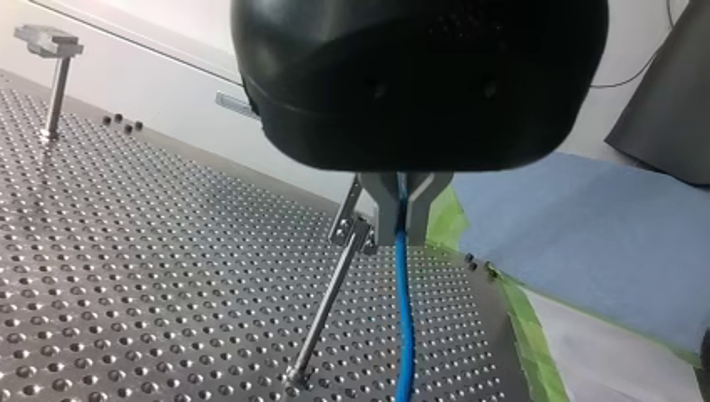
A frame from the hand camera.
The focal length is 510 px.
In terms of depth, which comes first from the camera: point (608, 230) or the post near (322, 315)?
the post near (322, 315)

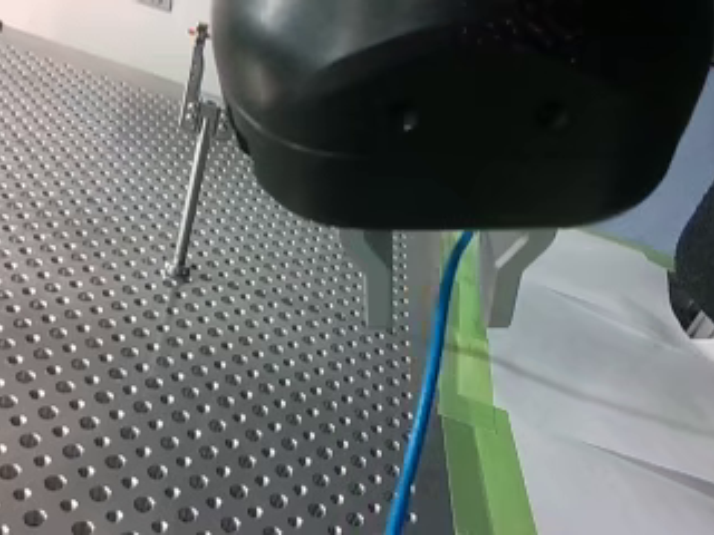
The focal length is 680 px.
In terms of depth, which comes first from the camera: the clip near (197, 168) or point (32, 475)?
point (32, 475)

